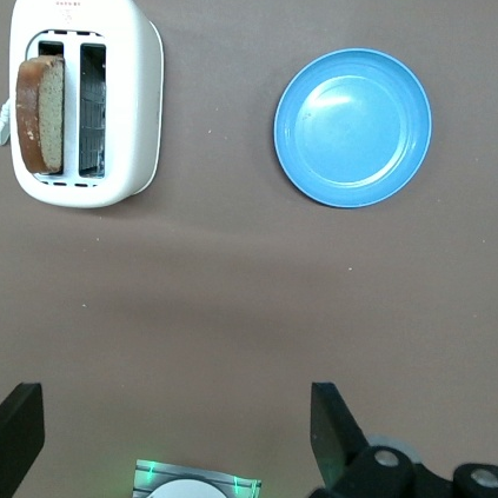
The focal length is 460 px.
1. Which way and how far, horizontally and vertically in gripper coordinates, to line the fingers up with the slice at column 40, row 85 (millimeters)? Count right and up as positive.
-133, 157
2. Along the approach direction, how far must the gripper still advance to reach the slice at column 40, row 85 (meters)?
0.237
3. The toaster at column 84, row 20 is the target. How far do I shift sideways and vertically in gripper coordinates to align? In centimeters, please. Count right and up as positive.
-10.7, 22.8
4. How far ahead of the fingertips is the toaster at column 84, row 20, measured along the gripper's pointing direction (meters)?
0.287
